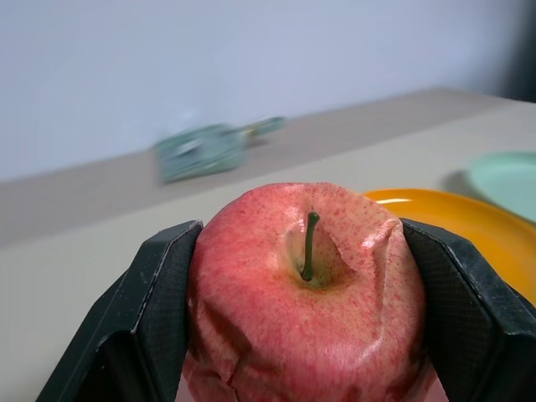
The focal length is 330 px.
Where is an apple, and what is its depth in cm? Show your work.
Pixel: (306, 289)
Edge pixels: (188, 292), (424, 292)
Size in pixels = 424 - 188 = 236 px
Physical size ≈ 5.6 cm
Distance from the camera = focal length * physical size / size in pixels = 330 * 5.6 / 236 = 7.8 cm
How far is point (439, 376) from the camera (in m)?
0.070
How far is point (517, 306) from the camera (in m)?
0.060
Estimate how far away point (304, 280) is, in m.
0.087
